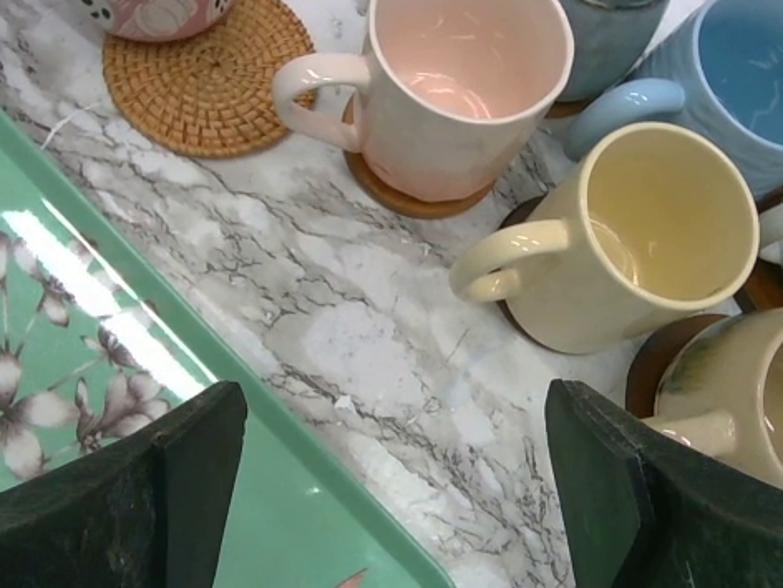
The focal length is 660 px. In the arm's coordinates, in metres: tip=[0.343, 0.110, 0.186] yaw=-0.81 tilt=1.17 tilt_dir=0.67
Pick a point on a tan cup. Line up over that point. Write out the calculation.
Tan cup: pixel (644, 238)
Where the gripper would land: (329, 447)
Offset right in the picture ≈ 0.152 m
Offset up in the picture ≈ 0.102 m
Picture right, in the arm's axes = (cos(yaw), sin(yaw)) = (cos(-0.81), sin(-0.81)) = (0.689, -0.724)
Picture up, in the arm's axes = (-sin(yaw), cos(yaw)) = (0.724, 0.689)
Move = offset right × picture right + offset up × picture up = 0.152 × (0.689, -0.724) + 0.102 × (0.724, 0.689) = (0.179, -0.040) m
New position = tip + move = (0.343, 0.110) + (0.179, -0.040) = (0.522, 0.070) m
Length of the move = √(0.179² + (-0.040)²) = 0.183 m
Lined up already (within 0.02 m)? 0.183 ≥ 0.02, so no
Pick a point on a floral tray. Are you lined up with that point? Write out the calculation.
Floral tray: pixel (43, 343)
Where the gripper would land: (329, 447)
Offset right in the picture ≈ -0.127 m
Offset up in the picture ≈ 0.045 m
Picture right, in the arm's axes = (cos(yaw), sin(yaw)) = (cos(-0.81), sin(-0.81)) = (0.689, -0.724)
Picture up, in the arm's axes = (-sin(yaw), cos(yaw)) = (0.724, 0.689)
Move = offset right × picture right + offset up × picture up = -0.127 × (0.689, -0.724) + 0.045 × (0.724, 0.689) = (-0.055, 0.123) m
New position = tip + move = (0.343, 0.110) + (-0.055, 0.123) = (0.288, 0.233) m
Length of the move = √((-0.055)² + 0.123²) = 0.135 m
Lined up (within 0.02 m)? 0.135 ≥ 0.02, so no
